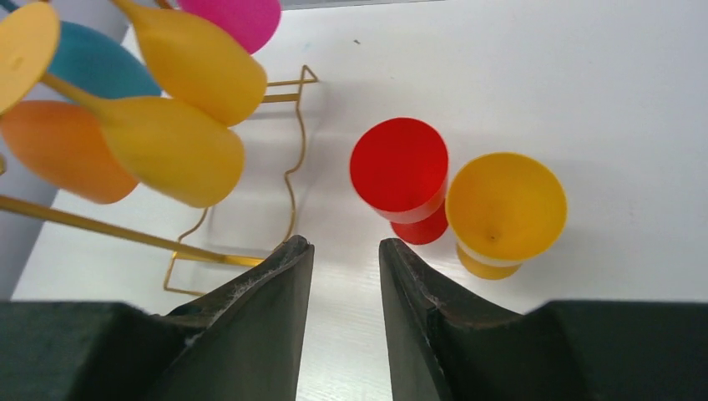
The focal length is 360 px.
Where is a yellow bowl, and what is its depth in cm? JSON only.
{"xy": [505, 204], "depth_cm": 31.7}
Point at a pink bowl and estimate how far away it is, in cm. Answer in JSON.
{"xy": [246, 17], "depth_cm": 34.4}
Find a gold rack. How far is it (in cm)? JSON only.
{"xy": [48, 212], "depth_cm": 25.9}
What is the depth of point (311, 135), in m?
0.531
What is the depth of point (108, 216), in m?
0.609
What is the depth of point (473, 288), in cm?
40.4
